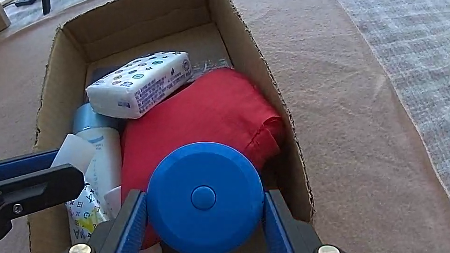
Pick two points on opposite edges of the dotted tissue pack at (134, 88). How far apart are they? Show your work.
True size ≈ 8.9 cm
Edge pixels: (95, 111), (189, 58)
Size in the image = √((189 − 95)² + (111 − 58)²) = 108 px
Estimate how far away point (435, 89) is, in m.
0.21
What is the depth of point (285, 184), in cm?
17.3
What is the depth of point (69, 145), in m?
0.14
